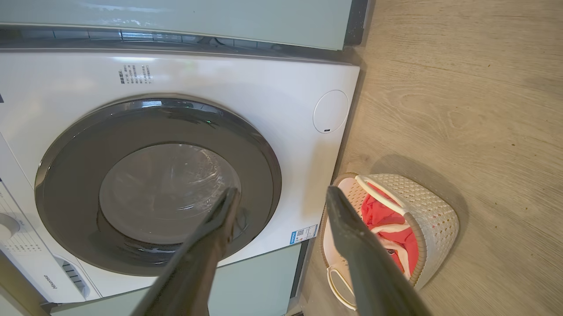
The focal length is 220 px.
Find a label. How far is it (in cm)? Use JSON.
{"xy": [133, 73], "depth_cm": 36.9}
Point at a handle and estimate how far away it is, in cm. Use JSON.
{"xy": [331, 269], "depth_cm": 53.9}
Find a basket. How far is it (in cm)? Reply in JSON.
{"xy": [431, 217], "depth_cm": 34.9}
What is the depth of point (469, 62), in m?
0.35
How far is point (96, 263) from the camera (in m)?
0.48
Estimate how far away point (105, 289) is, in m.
0.57
